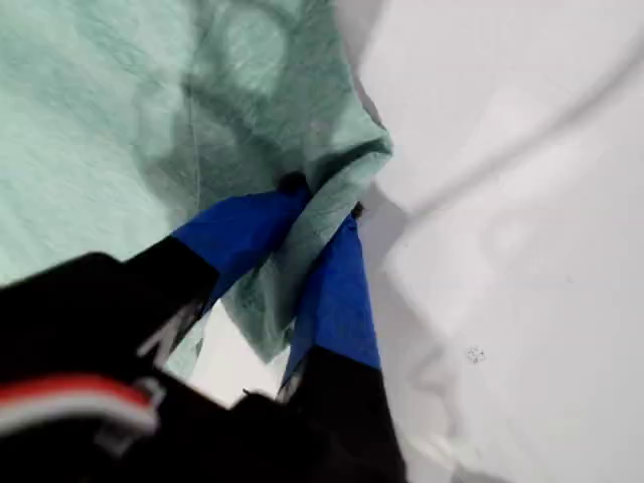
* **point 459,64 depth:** 14.1 centimeters
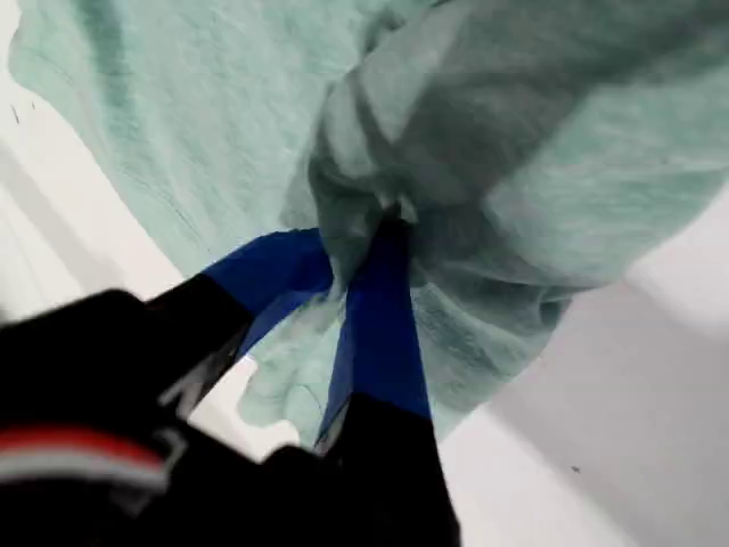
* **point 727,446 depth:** 13.9 centimeters
